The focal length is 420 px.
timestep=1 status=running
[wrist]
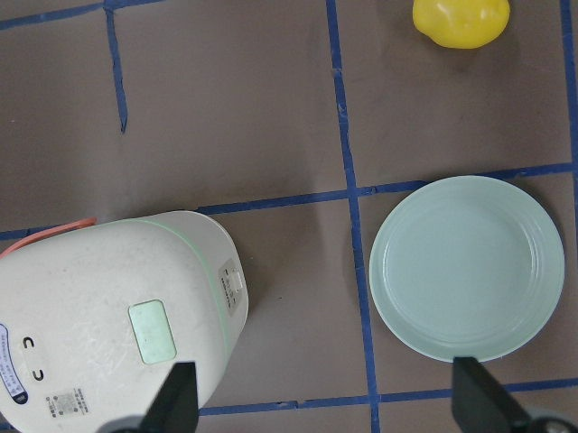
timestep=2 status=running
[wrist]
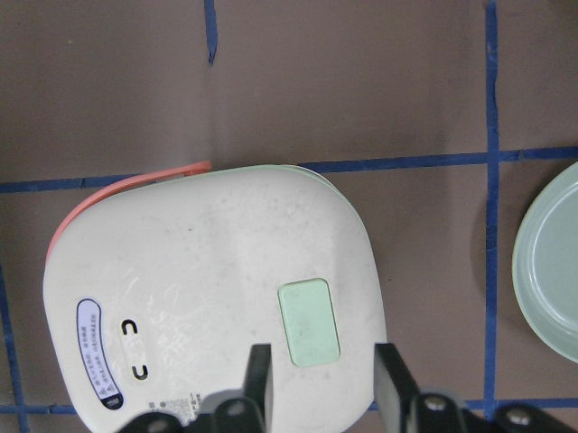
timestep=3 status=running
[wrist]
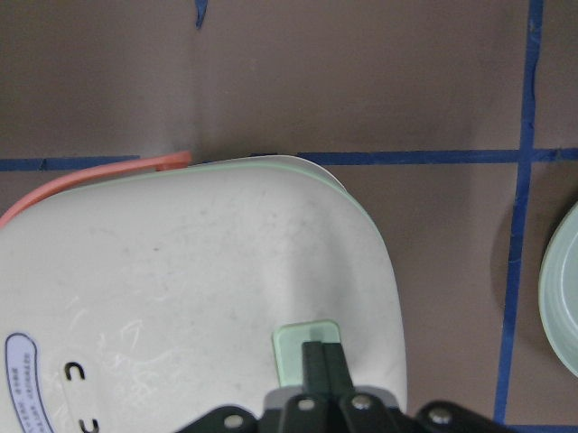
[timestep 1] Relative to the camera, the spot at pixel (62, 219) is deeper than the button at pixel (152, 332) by 0.192 m.
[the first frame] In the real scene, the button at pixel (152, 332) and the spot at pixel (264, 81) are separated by 0.290 m, point to point.
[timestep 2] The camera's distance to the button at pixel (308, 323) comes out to 0.212 m.
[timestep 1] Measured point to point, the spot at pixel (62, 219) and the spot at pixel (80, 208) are 0.026 m apart.
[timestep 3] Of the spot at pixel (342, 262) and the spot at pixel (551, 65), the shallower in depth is the spot at pixel (342, 262).
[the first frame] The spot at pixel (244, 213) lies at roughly 0.475 m from the camera.
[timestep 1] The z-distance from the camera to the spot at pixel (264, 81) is 0.460 m.
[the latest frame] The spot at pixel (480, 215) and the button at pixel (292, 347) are 0.232 m apart.
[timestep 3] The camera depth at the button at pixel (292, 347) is 0.158 m.
